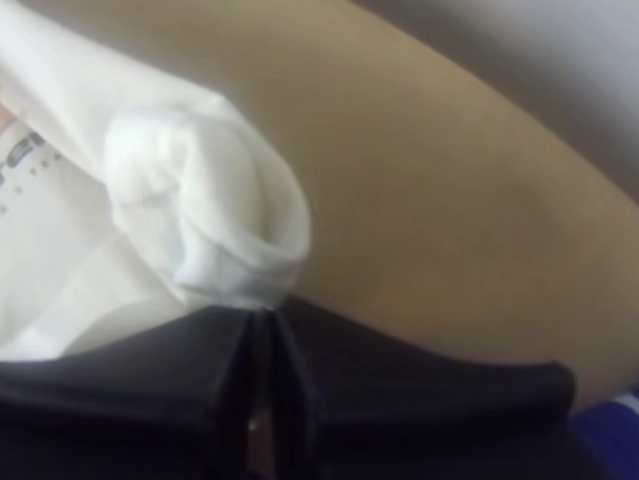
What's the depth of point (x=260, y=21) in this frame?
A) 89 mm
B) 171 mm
B)
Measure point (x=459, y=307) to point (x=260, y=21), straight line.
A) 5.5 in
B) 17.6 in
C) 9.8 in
A)
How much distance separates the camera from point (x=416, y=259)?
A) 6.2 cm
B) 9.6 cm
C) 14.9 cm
C)
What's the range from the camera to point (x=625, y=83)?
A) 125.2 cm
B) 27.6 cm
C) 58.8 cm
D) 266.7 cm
B)
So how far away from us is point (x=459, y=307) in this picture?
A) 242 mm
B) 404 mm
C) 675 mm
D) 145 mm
D)
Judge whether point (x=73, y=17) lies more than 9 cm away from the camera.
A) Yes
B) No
A)
